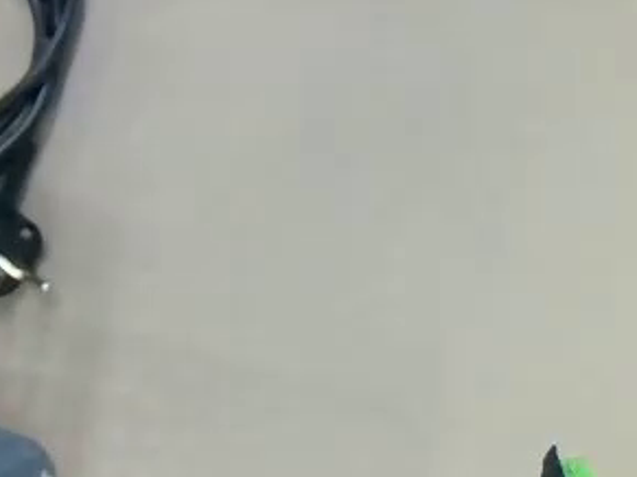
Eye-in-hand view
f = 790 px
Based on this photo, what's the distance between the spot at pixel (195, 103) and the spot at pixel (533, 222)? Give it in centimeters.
15.0
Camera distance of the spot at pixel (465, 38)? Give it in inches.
12.9
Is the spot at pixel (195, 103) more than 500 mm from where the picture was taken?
no
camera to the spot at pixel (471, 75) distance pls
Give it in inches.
12.9
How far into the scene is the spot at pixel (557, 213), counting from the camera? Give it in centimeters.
32.2
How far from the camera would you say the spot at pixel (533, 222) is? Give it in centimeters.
32.2
